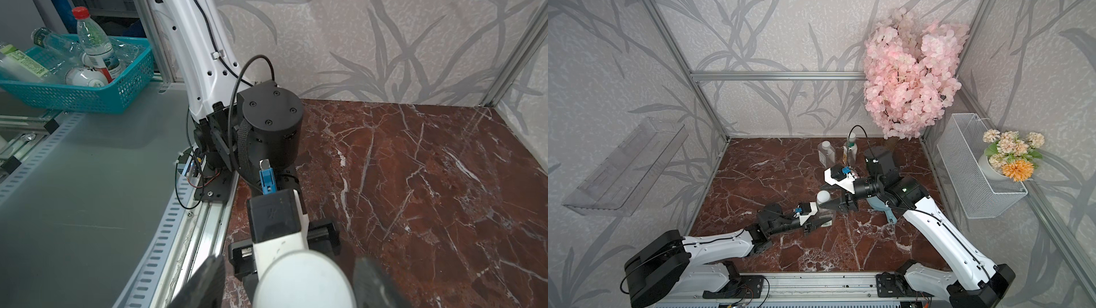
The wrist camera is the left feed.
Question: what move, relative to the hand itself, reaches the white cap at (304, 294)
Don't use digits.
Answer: right one centimetre, then down zero centimetres, then back one centimetre

